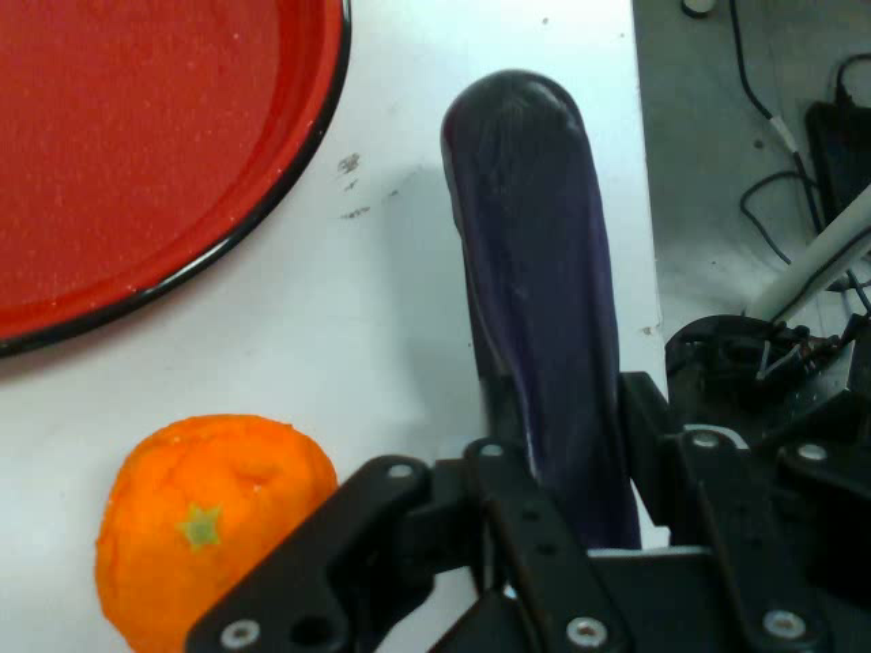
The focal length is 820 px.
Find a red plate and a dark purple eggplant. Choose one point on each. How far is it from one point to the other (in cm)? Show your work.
Red plate: at (138, 163), depth ~ 26.1 cm
Dark purple eggplant: at (538, 299), depth ~ 18.5 cm
Gap across the image ~ 12.5 cm
Depth gap = 26.1 - 18.5 = 7.6 cm
Straight-line distance = sqrt(gap across the image**2 + depth gap**2) = sqrt(12.5**2 + 7.6**2) = 14.6 cm
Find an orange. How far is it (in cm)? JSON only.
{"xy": [210, 524], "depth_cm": 17.6}
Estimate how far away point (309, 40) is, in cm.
26.4
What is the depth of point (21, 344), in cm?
20.7
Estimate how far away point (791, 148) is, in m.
0.98
